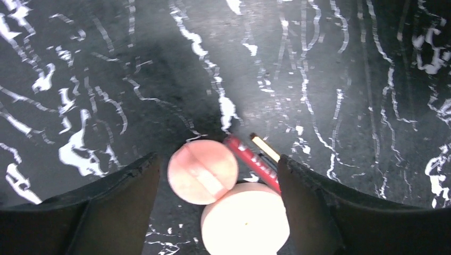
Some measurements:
Query: Compared with the larger disc at (245,221), does the small disc at (202,170) have more room between it and the photo's top edge?
Result: no
Query: If you rotated this photo by 180 degrees, would the small disc at (202,170) be the higher of the two, compared with the larger disc at (245,221)?
Result: no
